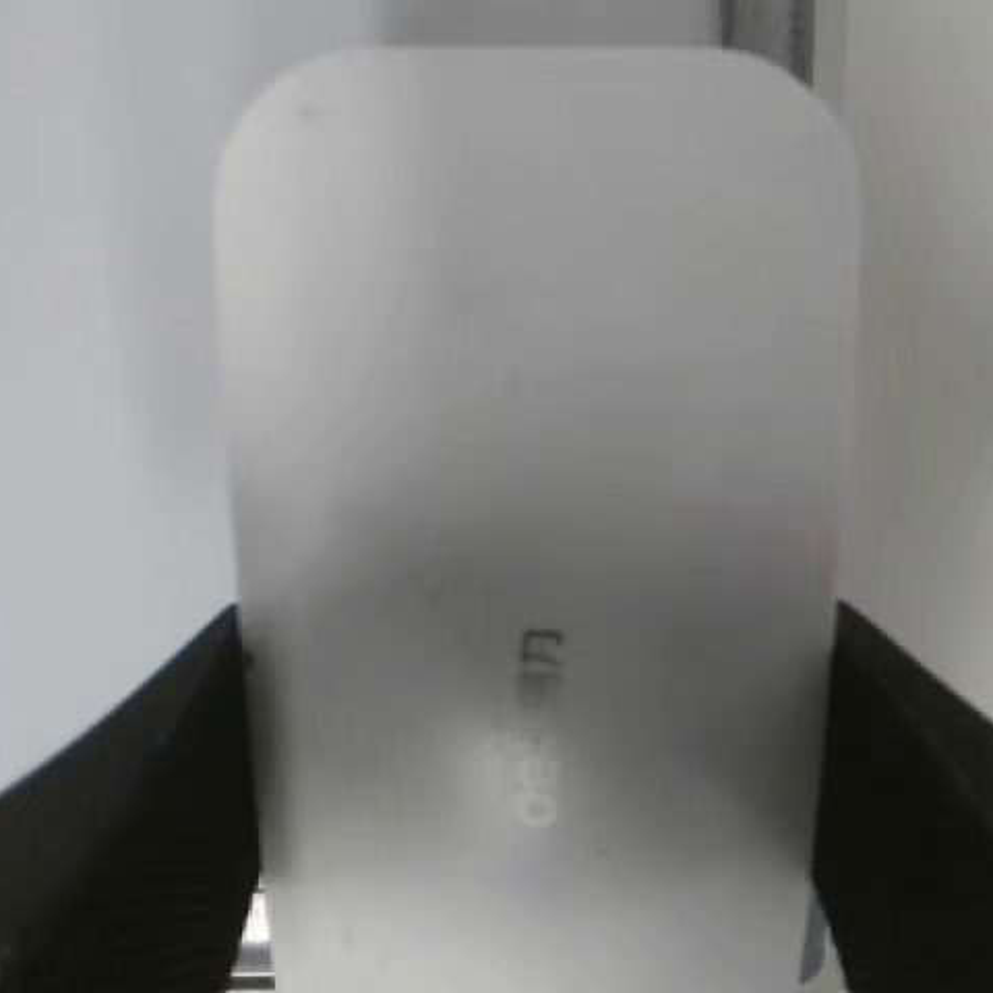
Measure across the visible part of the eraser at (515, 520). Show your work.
Physical span ≈ 6.2 cm
Edges: (236, 520), (836, 520)
Span in pixels = 836 − 236 = 600 px
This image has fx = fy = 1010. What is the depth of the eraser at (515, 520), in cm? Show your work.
Depth = focal length × physical span / span in pixels = 1010 × 6.2 / 600 = 10.4 cm
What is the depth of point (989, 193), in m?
0.172
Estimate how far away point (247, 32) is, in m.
0.166
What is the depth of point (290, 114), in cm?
10.0
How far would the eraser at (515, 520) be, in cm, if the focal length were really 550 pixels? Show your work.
Depth = focal length × physical span / span in pixels = 550 × 6.2 / 600 = 5.7 cm
